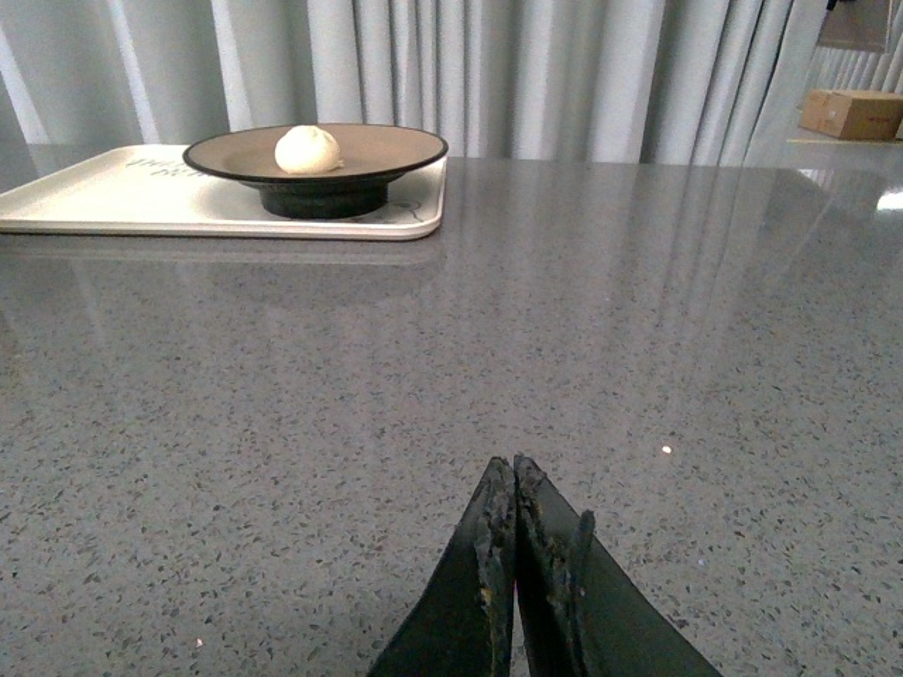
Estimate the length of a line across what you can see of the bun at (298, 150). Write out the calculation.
True size ≈ 5.4 cm
Opposite edges: (275, 150), (339, 150)
Size in the image = 339 - 275 = 64 px
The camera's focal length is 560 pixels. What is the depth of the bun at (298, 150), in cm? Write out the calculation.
Distance from the camera = focal length × true size / size in the image = 560 × 5.4 / 64 = 47.2 cm
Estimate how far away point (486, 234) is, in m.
0.456
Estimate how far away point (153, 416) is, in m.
0.248
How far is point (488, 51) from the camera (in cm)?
63.2
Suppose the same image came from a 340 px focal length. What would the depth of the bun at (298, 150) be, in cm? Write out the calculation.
Distance from the camera = focal length × true size / size in the image = 340 × 5.4 / 64 = 28.7 cm
